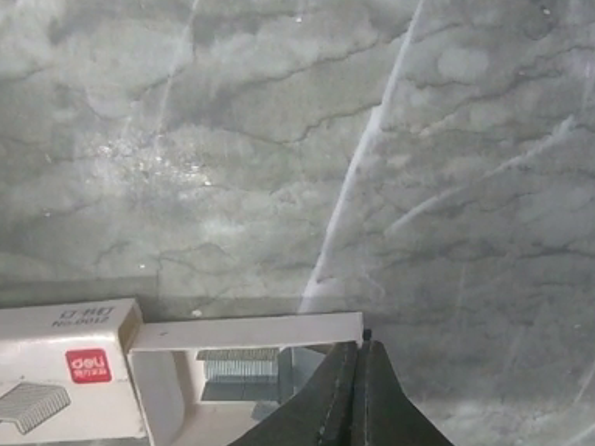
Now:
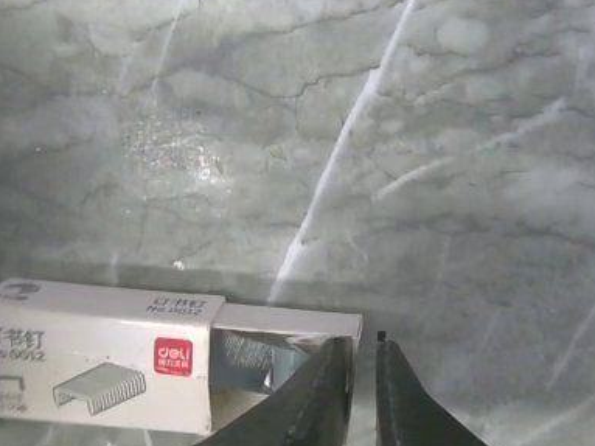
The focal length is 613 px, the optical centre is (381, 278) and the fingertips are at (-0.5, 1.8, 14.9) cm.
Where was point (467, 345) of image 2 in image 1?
[492, 365]
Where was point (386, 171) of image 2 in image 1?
[396, 205]
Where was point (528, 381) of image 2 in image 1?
[556, 395]
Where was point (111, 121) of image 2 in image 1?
[116, 181]
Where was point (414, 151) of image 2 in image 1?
[422, 183]
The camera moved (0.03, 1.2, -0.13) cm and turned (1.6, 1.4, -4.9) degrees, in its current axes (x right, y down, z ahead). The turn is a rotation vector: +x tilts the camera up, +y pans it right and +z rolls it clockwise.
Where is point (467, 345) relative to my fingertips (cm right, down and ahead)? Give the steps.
In image 1: (492, 365)
Lens distortion: small
Without the rotation = (492, 365) rotated by (-1.6, -1.4, 4.9) degrees = (469, 391)
Disparity in y = 391 - 345 = 46 px
Pixels from centre = 391 - 278 = 113 px
Depth = (focal length * move down - pixels from centre * move ahead) / disparity = (613 * 1.2 - 113 * (-0.13)) / 46 = (735.6 - (-14.69)) / 46 = 750.29 / 46 = 16.3 cm
Right of the camera = (x - centre x) * depth / focal length = (467 - 381) * 16.3 / 613 = 2.3 cm
Down from the camera = (y - centre y) * depth / focal length = (345 - 278) * 16.3 / 613 = 1.8 cm
Offset = (right, down, depth) - fingertips = (2.3, 1.8, 16.3) - (-0.5, 1.8, 14.9) = (2.8, 0.0, 1.4) cm
Would the fingertips close on that exact spot? maybe
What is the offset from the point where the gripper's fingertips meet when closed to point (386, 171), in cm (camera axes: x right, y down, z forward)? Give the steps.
In image 1: (396, 205)
Lens distortion: small
Without the rotation = (396, 205) rotated by (-1.6, -1.4, 4.9) degrees = (386, 223)
Disparity in y = 223 - 171 = 52 px
Pixels from centre = 223 - 278 = -55 px
Depth = (focal length * move down - pixels from centre * move ahead) / disparity = (613 * 1.2 - (-55) * (-0.13)) / 52 = (735.6 - 7.15) / 52 = 728.45 / 52 = 14.0 cm
Right of the camera = (x - centre x) * depth / focal length = (386 - 381) * 14.0 / 613 = 0.1 cm
Down from the camera = (y - centre y) * depth / focal length = (171 - 278) * 14.0 / 613 = -2.4 cm
Offset = (right, down, depth) - fingertips = (0.1, -2.4, 14.0) - (-0.5, 1.8, 14.9) = (0.6, -4.2, -0.9) cm
Would the fingertips close on that exact spot? no
